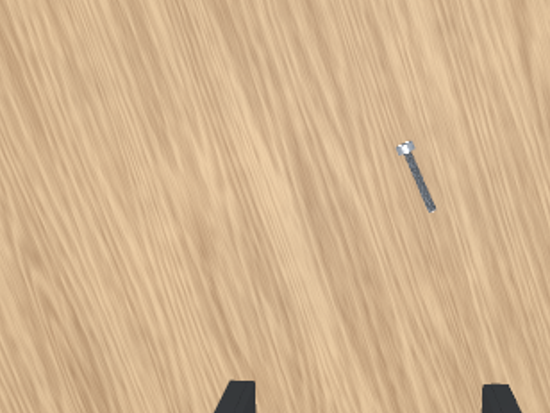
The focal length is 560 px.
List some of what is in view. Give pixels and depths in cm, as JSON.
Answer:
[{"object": "bolt", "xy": [416, 174], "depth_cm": 22.7}]

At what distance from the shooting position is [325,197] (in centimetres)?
24.0

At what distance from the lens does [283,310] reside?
0.251 metres

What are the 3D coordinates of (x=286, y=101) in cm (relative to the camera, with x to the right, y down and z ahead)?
(0.6, -4.5, 23.5)

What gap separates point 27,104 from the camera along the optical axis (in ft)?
0.826

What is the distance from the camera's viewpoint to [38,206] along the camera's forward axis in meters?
0.259

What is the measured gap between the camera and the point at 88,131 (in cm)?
25.0

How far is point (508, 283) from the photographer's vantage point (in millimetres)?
234

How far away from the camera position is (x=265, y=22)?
0.758ft

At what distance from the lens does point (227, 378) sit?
0.852 ft
